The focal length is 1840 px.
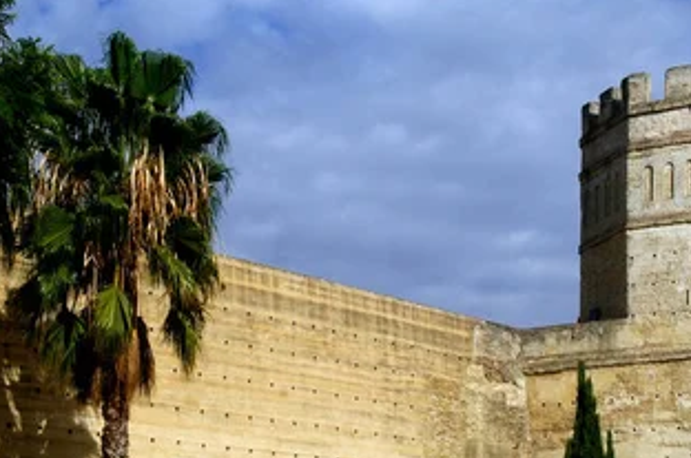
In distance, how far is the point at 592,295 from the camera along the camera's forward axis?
103ft

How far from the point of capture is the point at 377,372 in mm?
27875

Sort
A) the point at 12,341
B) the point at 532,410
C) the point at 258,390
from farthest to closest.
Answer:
the point at 532,410 > the point at 258,390 > the point at 12,341

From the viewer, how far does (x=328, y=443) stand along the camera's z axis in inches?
1051

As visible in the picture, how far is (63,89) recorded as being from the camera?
19062mm

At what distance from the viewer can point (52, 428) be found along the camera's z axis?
22009 mm

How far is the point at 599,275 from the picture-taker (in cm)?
3117

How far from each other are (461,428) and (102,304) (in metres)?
12.2

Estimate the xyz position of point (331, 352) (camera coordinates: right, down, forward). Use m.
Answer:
(-0.21, 1.82, 26.95)

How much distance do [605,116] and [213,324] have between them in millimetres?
9488

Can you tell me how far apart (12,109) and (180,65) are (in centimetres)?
860

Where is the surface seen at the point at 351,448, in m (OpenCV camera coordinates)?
(0.08, 3.24, 27.14)

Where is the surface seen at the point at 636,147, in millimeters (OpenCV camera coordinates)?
(4828, -1359, 30356)

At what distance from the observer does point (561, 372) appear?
30.2 metres

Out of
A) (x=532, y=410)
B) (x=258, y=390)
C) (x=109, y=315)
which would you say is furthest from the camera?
(x=532, y=410)

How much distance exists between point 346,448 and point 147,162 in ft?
30.6

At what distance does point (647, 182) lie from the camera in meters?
30.1

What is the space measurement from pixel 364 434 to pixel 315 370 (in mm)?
1526

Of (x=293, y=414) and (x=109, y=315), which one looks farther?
(x=293, y=414)

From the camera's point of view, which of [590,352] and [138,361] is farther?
[590,352]

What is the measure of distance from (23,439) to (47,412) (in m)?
0.51

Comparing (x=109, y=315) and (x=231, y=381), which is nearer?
(x=109, y=315)

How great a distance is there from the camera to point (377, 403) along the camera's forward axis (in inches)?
1095
